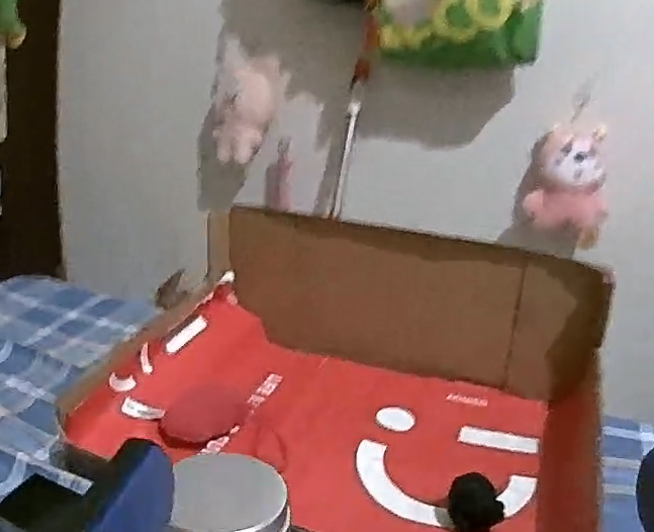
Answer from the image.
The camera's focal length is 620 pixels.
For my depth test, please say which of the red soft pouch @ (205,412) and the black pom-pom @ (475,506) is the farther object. the red soft pouch
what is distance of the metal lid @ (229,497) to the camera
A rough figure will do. ~10 inches
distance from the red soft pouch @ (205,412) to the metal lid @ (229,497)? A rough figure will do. ~9 inches
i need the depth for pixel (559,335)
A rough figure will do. ~20 inches
